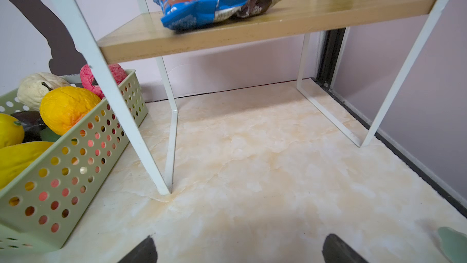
In this camera frame, the fingers aim at the yellow fruit located at (x=67, y=103) once they move up.
The yellow fruit located at (x=67, y=103) is positioned to the gripper's left.
The gap between the jaw tips and the pale green lattice basket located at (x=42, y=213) is about 201 mm.
